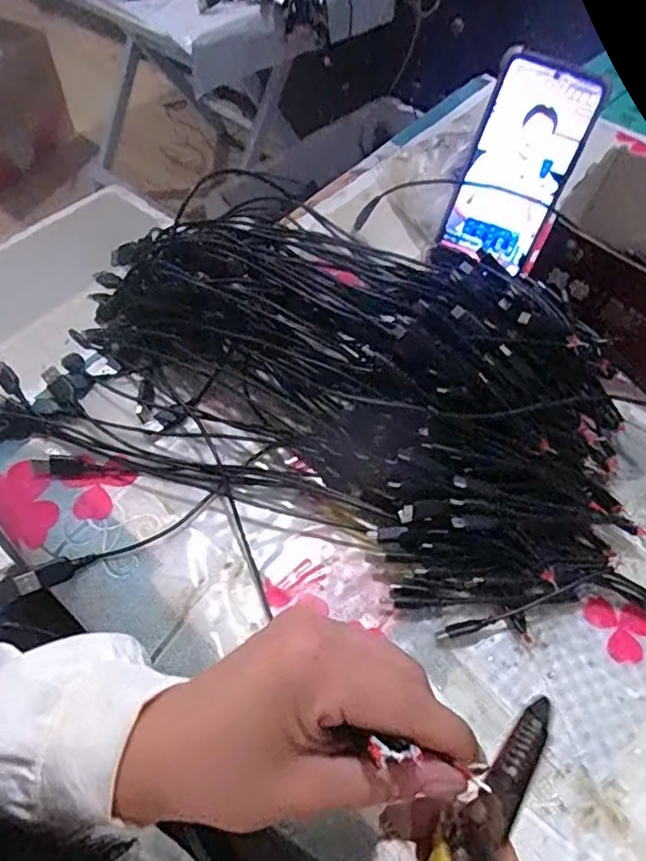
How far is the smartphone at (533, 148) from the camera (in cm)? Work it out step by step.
Opposite edges: (554, 60), (473, 256)
Real size across the view ≈ 16.4 cm
Size in pixels = √((554 − 473)² + (256 − 60)²) = 212 px
Focal length ≈ 600 px
Depth = focal length × real size ÷ size in pixels = 600 × 16.4 ÷ 212 = 46.4 cm
